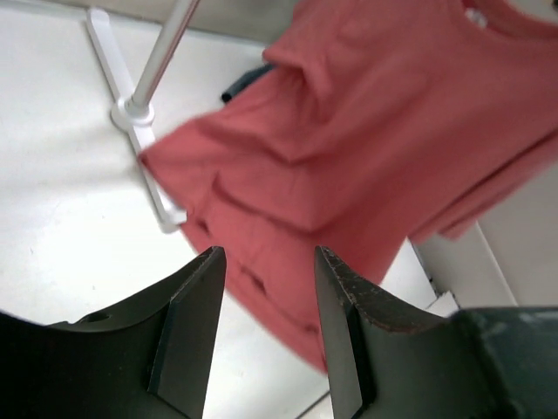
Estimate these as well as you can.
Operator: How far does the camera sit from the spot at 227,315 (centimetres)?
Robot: 50.3 cm
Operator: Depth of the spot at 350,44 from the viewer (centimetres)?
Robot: 56.6 cm
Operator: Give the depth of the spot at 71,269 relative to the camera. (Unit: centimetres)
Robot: 41.1 cm
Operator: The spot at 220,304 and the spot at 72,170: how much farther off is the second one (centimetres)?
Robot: 31.9 cm
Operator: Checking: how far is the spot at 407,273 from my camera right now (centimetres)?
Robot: 79.6 cm
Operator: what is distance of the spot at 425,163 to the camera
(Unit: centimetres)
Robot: 48.0 cm
